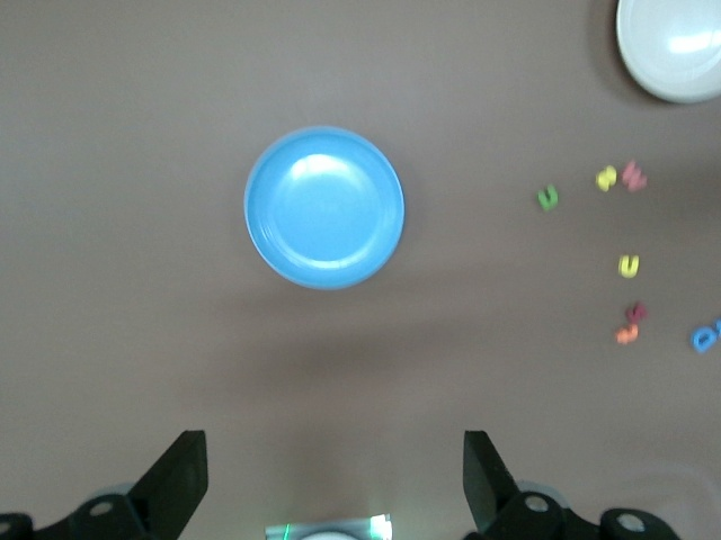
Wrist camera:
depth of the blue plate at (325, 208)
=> Roughly 56.2 cm
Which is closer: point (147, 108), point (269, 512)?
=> Point (147, 108)
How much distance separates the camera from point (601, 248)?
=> Roughly 59.6 cm
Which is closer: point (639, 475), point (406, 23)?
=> Point (406, 23)
